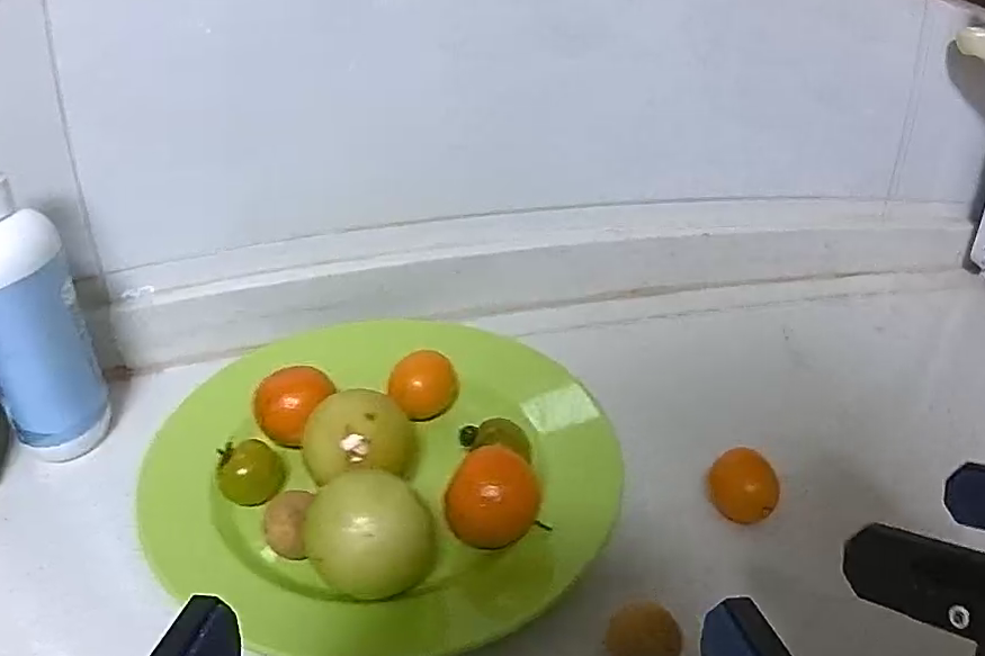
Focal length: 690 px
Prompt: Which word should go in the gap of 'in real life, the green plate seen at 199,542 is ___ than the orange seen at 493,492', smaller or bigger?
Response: bigger

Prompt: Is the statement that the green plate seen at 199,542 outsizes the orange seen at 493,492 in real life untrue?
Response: no

